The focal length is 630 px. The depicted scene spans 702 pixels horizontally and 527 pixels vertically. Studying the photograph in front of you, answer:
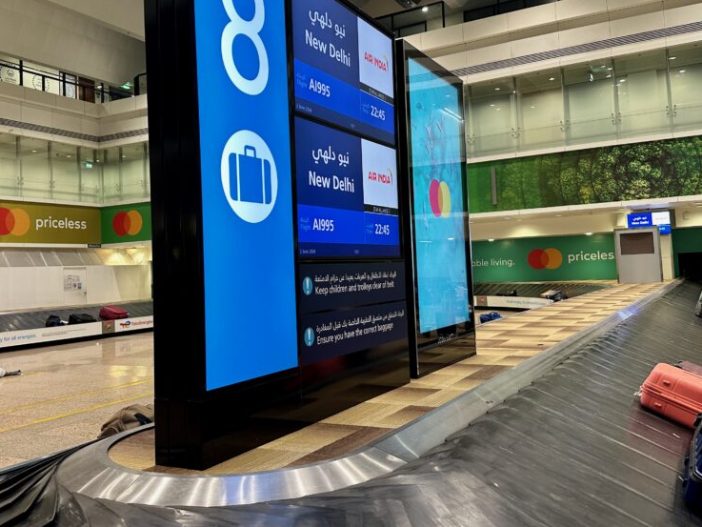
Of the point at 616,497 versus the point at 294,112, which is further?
the point at 294,112

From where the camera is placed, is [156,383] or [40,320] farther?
[40,320]

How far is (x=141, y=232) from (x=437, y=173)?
71.4 ft

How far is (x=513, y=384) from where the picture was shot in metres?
4.23

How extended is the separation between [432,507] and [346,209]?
1933 millimetres

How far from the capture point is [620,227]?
2124cm

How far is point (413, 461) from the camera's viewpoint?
266 cm

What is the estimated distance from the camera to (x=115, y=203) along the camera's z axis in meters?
25.9

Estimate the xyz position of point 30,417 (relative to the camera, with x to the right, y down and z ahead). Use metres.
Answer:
(-3.97, 1.91, 7.88)

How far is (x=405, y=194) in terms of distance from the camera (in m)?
4.56

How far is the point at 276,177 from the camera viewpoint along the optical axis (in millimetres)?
3060

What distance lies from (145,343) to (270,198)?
50.4 feet

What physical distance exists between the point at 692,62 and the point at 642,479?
62.5ft

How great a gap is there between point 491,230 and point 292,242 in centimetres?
2173

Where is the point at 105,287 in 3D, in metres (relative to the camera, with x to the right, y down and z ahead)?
(-9.75, 0.93, 24.97)

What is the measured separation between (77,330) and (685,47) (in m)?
19.6

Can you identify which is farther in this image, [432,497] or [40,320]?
[40,320]

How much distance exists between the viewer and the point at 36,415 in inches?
316

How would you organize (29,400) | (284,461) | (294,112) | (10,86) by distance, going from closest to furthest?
(284,461)
(294,112)
(29,400)
(10,86)

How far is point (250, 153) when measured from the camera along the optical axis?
2855 mm

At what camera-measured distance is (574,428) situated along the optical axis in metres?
3.53

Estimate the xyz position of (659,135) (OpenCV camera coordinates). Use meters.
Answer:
(9.04, -3.76, 18.66)

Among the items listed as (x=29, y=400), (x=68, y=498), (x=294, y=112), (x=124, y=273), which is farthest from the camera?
(x=124, y=273)
